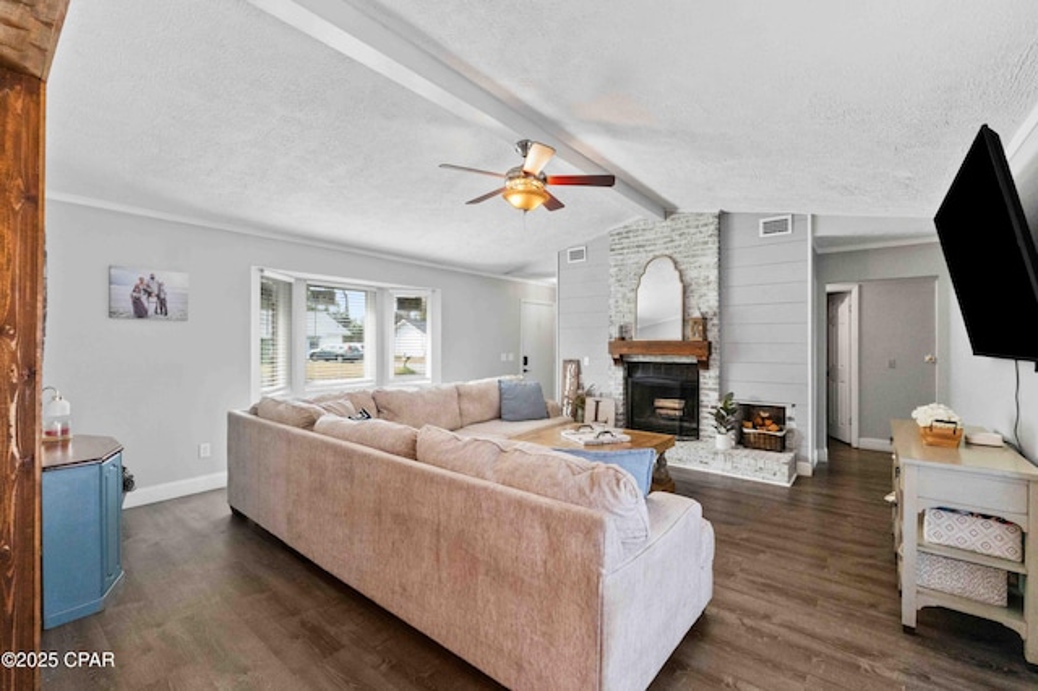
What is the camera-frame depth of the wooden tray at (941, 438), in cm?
235.4
